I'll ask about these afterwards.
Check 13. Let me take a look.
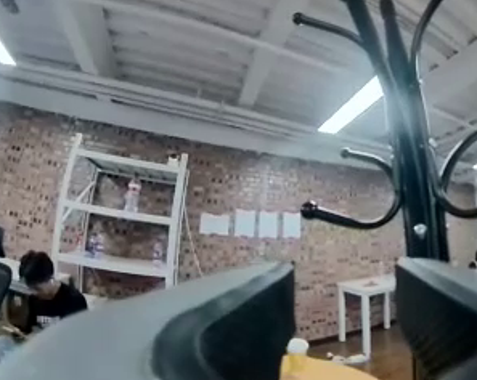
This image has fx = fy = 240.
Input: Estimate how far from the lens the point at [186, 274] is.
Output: 2.47 m
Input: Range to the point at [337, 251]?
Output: 2.76 m
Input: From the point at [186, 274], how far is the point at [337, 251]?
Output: 1.69 m
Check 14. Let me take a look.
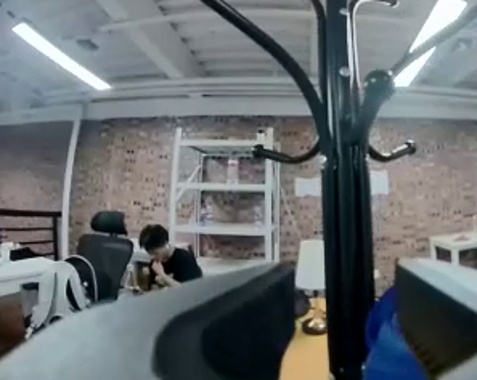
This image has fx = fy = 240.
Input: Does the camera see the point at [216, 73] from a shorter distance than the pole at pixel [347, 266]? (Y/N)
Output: N
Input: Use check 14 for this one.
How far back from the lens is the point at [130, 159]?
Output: 3.21 m
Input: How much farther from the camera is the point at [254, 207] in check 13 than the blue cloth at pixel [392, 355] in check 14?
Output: 2.56 m
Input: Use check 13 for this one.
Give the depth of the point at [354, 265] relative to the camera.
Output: 2.76 m
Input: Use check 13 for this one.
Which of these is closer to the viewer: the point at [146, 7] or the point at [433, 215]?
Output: the point at [433, 215]
